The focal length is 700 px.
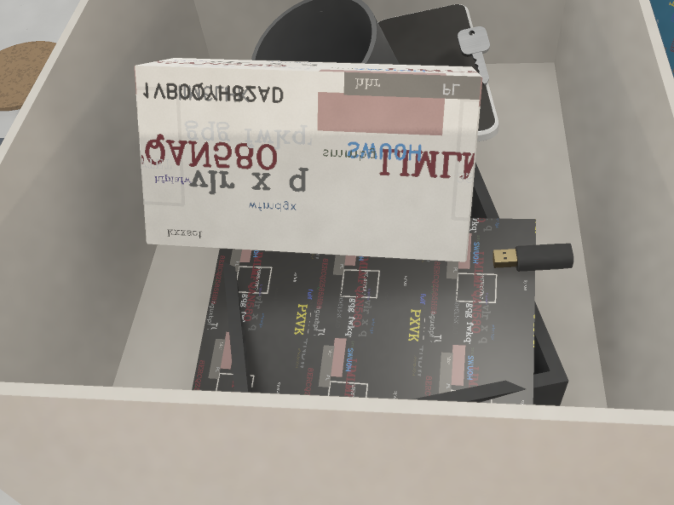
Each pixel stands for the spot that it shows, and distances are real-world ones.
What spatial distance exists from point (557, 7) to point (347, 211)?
292mm

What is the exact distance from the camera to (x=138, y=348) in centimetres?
44.5

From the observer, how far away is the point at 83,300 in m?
0.392

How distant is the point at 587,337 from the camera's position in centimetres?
42.1

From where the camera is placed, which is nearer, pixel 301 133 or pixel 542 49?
pixel 301 133

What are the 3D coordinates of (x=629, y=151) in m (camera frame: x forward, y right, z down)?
(0.358, 0.149, -0.052)

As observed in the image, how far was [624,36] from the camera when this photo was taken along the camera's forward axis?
37.1cm

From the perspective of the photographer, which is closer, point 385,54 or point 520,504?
point 520,504

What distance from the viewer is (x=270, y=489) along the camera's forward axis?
11.48 inches

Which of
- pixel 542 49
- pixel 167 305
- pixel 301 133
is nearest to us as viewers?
pixel 301 133

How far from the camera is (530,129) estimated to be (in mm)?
535

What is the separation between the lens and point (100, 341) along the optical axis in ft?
1.358

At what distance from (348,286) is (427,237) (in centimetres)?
6.1

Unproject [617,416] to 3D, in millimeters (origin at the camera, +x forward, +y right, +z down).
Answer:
(216, 86, 50)

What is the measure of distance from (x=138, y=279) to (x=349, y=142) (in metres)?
0.192

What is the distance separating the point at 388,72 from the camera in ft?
1.134

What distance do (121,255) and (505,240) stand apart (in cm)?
23.4
